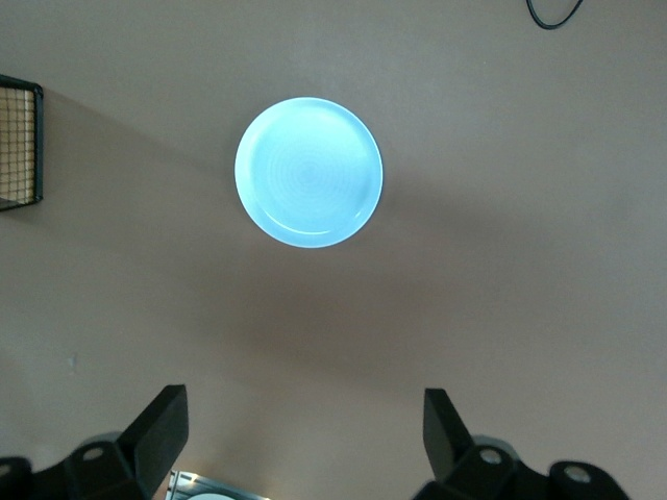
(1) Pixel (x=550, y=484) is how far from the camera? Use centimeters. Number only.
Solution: 9.8
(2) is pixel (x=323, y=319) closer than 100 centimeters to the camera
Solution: yes
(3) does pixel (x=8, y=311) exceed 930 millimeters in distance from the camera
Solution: no
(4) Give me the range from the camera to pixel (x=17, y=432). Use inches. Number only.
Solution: 27.7
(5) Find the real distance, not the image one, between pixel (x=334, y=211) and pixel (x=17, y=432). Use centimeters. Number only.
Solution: 69.3
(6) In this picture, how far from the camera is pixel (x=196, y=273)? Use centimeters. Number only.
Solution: 57.6
